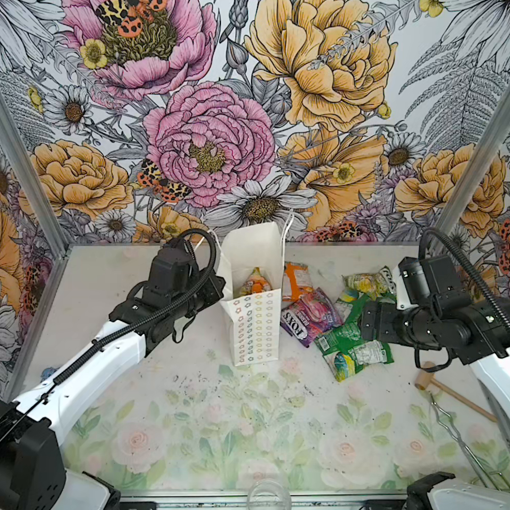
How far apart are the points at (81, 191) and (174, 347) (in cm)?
52.8
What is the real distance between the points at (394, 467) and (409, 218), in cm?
73.3
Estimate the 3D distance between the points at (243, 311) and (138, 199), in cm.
54.2
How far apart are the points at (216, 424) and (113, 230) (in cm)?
69.1
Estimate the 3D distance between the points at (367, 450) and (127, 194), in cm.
90.5
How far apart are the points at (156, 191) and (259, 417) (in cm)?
67.3
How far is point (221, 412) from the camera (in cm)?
90.0
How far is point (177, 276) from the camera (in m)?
0.629
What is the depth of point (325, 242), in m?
1.285
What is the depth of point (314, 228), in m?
1.241
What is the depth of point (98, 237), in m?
1.261
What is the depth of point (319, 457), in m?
0.838
